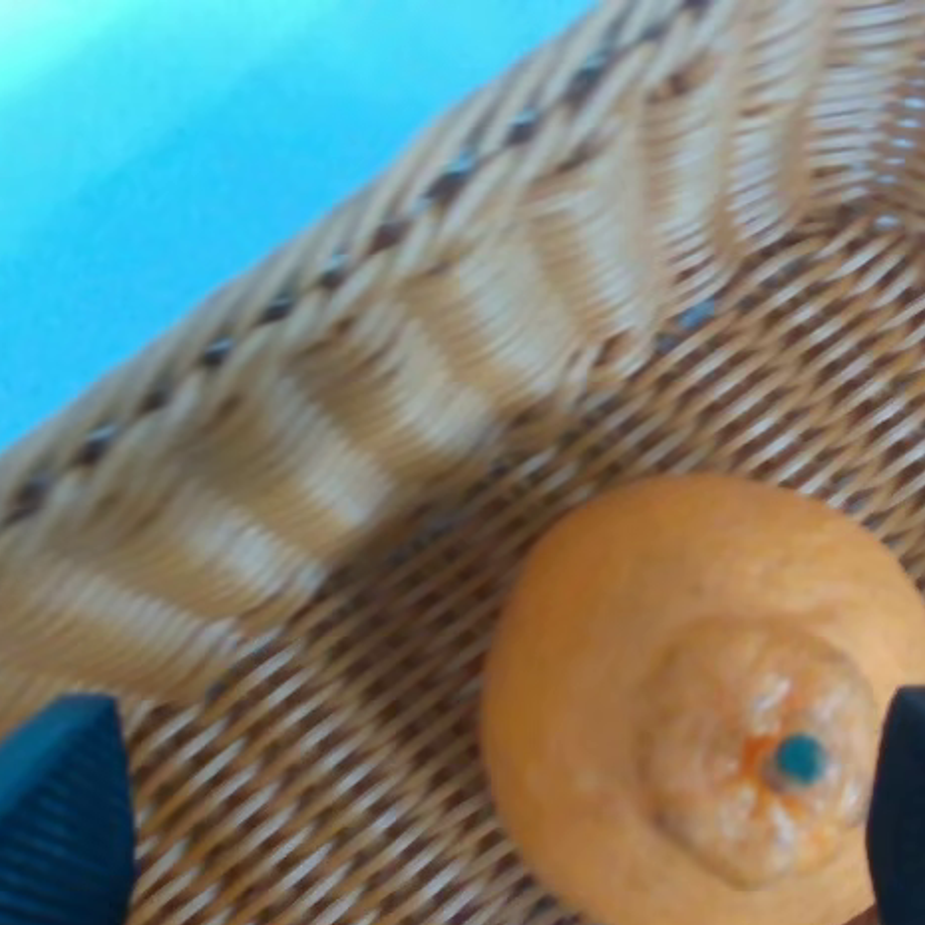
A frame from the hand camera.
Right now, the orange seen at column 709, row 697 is six centimetres from the gripper tips.
